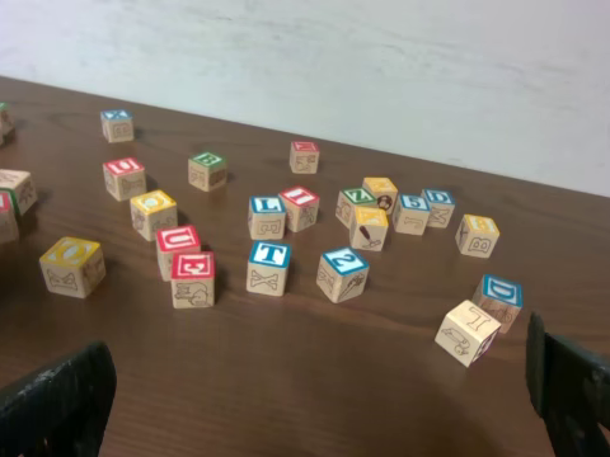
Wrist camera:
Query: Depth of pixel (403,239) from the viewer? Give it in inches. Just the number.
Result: 16.5
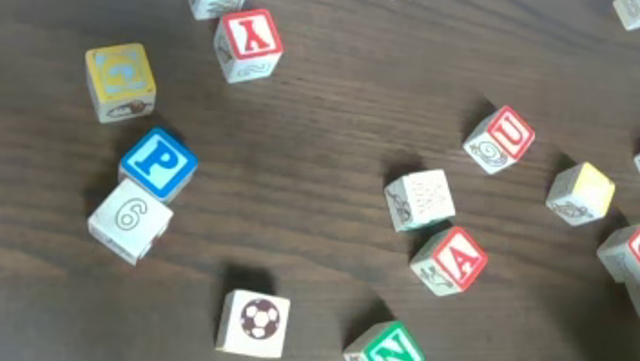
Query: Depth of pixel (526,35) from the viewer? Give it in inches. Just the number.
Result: 18.5
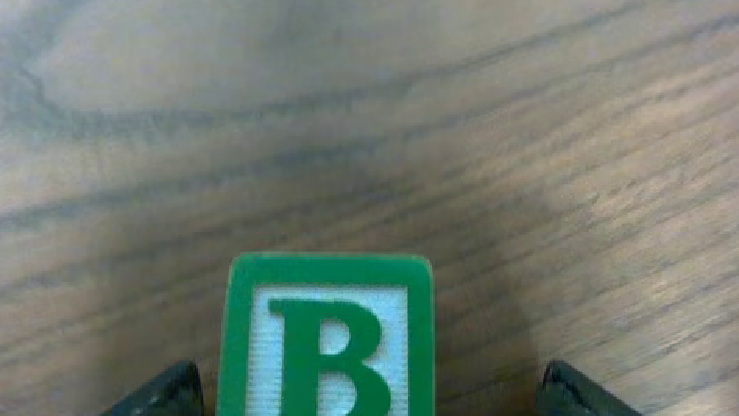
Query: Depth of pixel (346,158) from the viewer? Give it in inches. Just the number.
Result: 4.4
